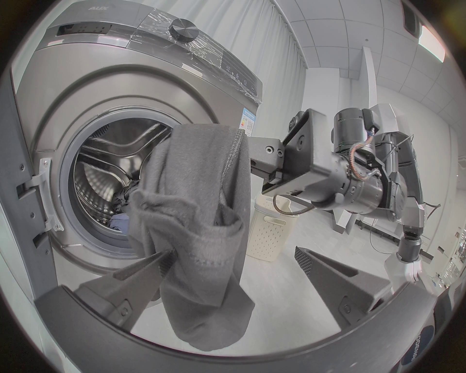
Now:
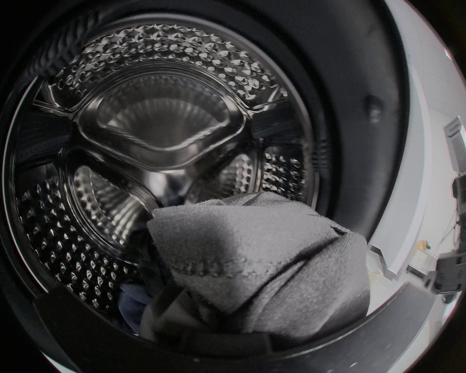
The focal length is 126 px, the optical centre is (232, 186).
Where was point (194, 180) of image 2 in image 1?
[144, 159]
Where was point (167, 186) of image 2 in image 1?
[130, 165]
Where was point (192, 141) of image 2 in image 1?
[140, 138]
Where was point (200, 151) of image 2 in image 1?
[145, 143]
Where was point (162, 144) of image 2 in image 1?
[125, 142]
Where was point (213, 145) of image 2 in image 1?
[152, 138]
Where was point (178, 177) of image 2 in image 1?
[136, 159]
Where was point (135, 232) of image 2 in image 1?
[115, 193]
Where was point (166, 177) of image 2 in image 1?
[129, 160]
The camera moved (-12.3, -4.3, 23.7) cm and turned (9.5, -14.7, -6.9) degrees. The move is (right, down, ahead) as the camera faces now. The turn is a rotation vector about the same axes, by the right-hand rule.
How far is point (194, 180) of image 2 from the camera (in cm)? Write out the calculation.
Match in image 1: (144, 159)
Lens distortion: too large to triangulate
Depth by eye ≈ 25.9 cm
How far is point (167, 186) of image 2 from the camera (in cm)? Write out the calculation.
Match in image 1: (130, 165)
Lens distortion: too large to triangulate
Depth by eye ≈ 23.6 cm
